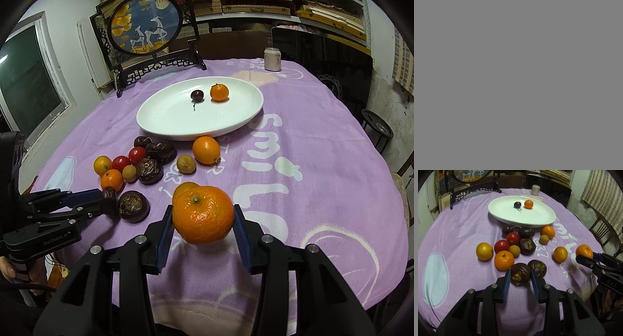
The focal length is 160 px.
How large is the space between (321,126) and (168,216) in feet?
0.959

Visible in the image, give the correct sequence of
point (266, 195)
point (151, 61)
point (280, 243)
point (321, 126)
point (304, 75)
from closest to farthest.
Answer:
point (280, 243) < point (266, 195) < point (321, 126) < point (304, 75) < point (151, 61)

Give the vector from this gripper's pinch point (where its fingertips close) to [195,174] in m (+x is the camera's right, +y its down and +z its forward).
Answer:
(-0.014, -0.030, 0.083)

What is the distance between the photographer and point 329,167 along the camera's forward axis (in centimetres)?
17.5

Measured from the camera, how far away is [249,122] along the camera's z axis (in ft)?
0.879

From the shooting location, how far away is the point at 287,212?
0.151 meters

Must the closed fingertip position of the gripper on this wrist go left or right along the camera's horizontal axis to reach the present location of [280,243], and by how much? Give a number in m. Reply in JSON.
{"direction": "right", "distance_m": 0.038}

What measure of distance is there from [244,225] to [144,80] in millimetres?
724

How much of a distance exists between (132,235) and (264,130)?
0.246 m

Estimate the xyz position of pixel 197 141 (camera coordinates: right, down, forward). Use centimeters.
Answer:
(-0.9, -3.7, 21.1)

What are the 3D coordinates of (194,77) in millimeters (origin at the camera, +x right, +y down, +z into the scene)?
(-38, -320, 494)

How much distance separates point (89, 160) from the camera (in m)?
0.271

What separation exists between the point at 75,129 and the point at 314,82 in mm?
833

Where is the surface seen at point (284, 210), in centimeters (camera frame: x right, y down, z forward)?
(8.5, 4.5, 15.4)

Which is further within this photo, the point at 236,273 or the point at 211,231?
the point at 236,273

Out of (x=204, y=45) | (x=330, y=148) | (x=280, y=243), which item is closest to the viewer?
(x=280, y=243)

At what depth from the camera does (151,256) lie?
67mm

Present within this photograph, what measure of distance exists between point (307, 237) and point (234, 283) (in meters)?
0.085

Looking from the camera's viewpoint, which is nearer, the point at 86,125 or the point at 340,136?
the point at 340,136

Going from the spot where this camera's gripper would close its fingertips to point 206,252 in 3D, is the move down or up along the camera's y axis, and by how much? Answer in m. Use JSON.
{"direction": "down", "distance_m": 0.045}

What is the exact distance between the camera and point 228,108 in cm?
29.9

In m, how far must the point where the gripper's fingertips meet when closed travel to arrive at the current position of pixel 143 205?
0.087

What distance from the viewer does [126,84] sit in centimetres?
57.4

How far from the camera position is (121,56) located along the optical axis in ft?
3.869

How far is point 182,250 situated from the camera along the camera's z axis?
0.144 m

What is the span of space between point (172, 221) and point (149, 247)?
33 mm

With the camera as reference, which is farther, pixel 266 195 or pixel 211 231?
pixel 266 195
